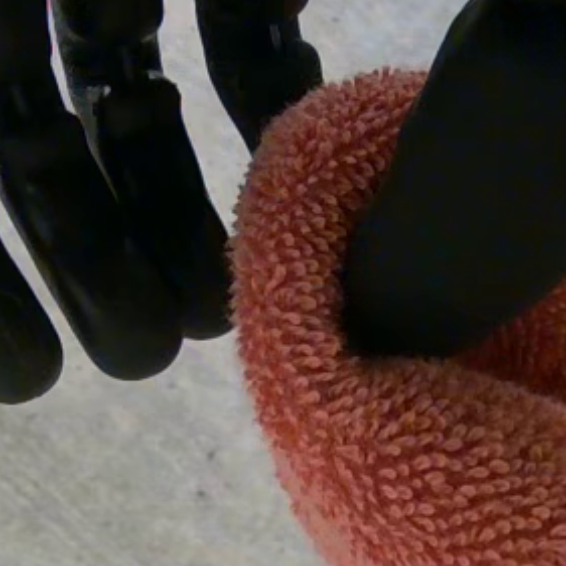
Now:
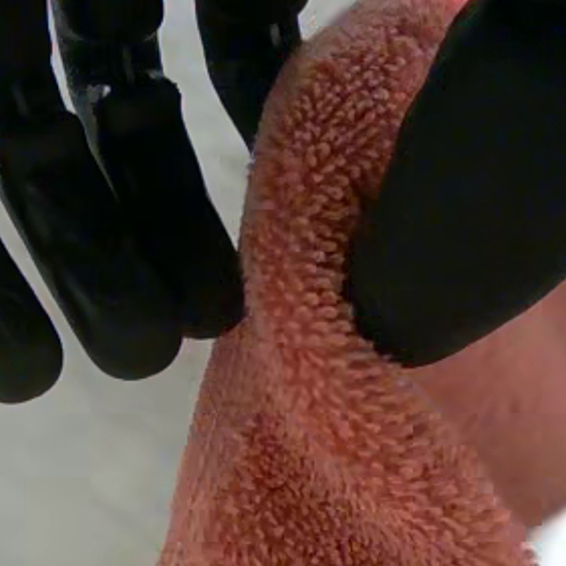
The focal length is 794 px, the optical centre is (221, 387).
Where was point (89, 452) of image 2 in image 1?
out of view
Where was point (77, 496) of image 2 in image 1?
out of view
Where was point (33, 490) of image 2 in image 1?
out of view
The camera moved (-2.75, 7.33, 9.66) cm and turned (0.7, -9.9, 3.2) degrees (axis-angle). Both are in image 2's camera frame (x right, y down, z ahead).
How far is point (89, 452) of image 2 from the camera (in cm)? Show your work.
Match in image 1: out of view, so can't triangulate
Estimated depth ≈ 59.9 cm
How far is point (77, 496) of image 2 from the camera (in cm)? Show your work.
Match in image 1: out of view, so can't triangulate
Estimated depth ≈ 58.7 cm
